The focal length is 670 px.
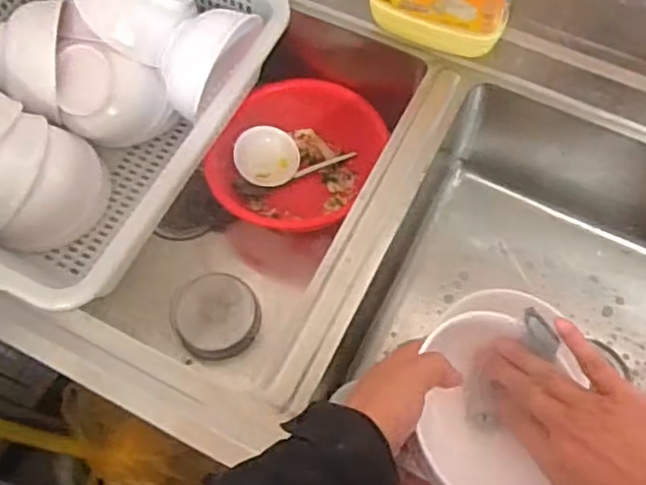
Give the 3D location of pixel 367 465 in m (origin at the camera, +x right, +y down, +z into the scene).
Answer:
(0.028, 0.140, 0.429)

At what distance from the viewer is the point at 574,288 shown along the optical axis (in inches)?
30.60

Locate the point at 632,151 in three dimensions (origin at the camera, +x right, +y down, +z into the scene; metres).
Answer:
(0.346, -0.103, 0.731)

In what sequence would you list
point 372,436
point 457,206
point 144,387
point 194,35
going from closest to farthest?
point 372,436
point 144,387
point 194,35
point 457,206

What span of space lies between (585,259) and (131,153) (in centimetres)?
59.6

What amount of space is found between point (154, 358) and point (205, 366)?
230 millimetres

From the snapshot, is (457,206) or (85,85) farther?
(457,206)

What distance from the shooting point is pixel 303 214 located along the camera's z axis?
878mm

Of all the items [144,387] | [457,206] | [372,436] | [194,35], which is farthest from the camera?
[457,206]

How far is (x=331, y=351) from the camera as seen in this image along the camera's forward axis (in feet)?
2.001

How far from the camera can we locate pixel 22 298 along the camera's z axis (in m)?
0.630

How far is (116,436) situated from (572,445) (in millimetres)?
970

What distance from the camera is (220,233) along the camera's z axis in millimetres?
895

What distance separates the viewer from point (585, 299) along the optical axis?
773 millimetres

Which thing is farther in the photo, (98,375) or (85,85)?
(85,85)

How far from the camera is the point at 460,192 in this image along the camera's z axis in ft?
2.872

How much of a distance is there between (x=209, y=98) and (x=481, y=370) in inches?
15.98

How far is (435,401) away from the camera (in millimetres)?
557

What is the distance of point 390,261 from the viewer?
831mm

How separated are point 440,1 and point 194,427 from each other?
474 mm

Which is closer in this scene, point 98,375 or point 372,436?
point 372,436

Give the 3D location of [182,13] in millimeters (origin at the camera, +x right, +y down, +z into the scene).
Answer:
(-166, -272, 781)

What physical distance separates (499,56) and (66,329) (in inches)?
21.45
